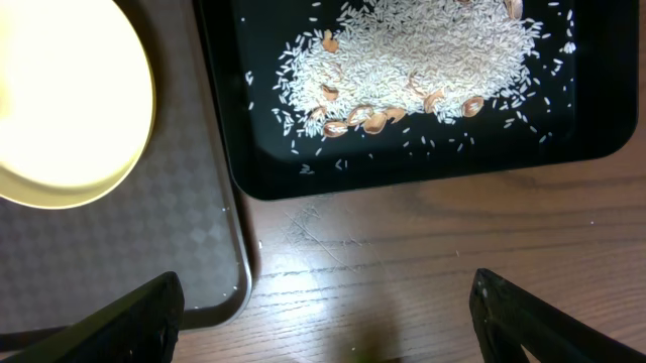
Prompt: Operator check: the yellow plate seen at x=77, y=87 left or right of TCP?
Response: To bring the tool in line with the yellow plate seen at x=77, y=87, nudge it left.

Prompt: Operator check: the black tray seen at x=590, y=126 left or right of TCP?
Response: To bring the tool in line with the black tray seen at x=590, y=126, nudge it right.

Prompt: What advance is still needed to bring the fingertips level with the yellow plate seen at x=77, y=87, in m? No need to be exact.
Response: Along where the gripper points, the separation between its tips and the yellow plate seen at x=77, y=87 is 0.20 m.

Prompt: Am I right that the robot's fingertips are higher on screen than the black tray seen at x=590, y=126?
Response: No.

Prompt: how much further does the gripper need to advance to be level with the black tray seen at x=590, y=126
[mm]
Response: To be level with the black tray seen at x=590, y=126, the gripper must still advance 172 mm.

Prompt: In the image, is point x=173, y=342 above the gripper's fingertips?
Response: No.

